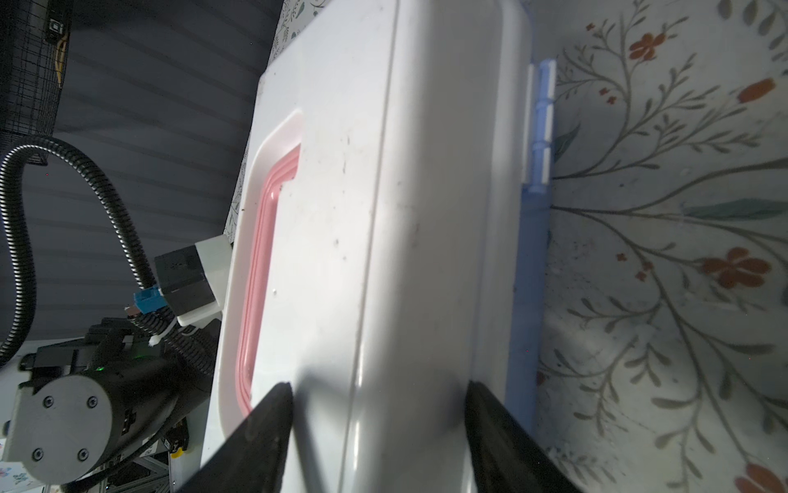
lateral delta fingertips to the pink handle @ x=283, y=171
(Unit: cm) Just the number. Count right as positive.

-4.7

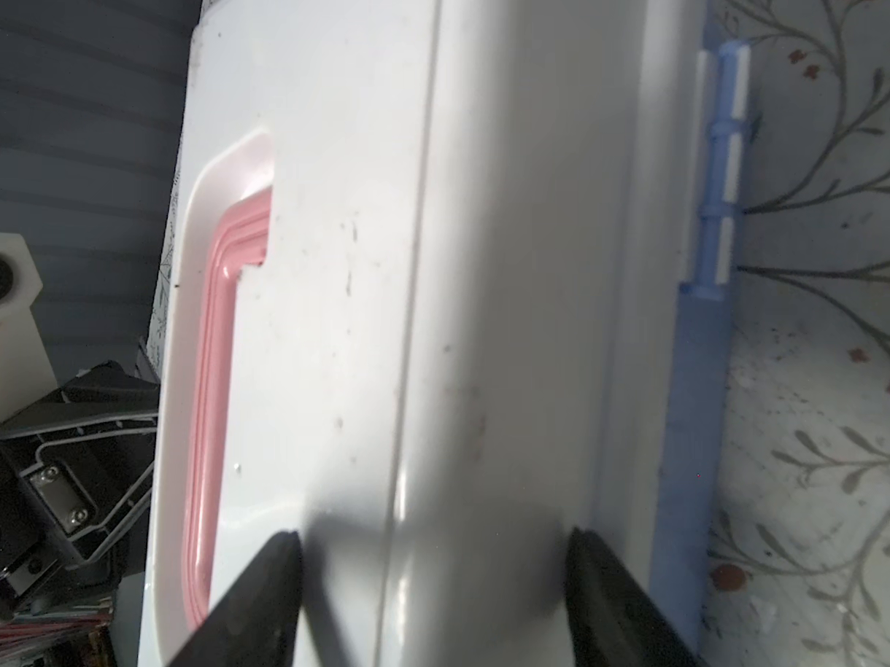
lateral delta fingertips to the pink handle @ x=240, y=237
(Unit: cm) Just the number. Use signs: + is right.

-5.1

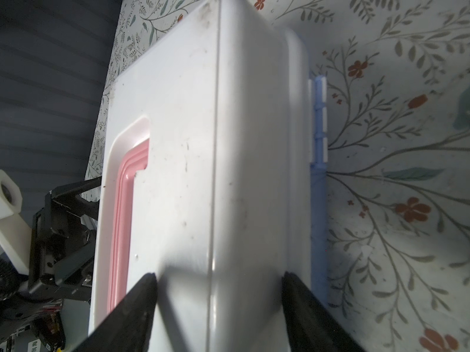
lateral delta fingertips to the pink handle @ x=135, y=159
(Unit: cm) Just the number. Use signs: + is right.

-5.5

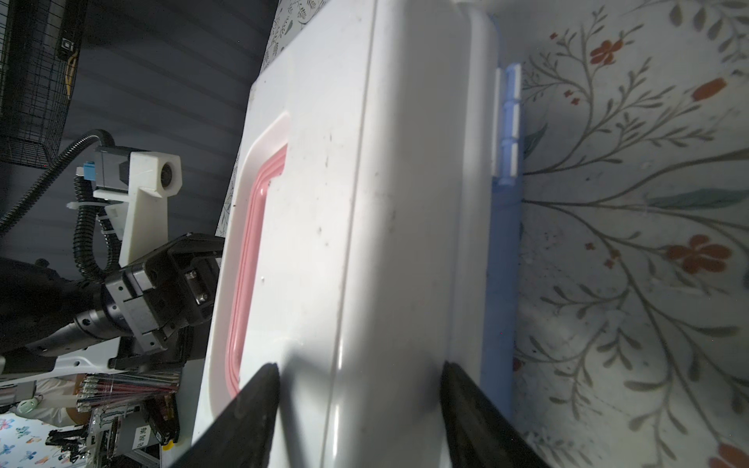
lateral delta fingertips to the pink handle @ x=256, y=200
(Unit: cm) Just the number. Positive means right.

-6.1

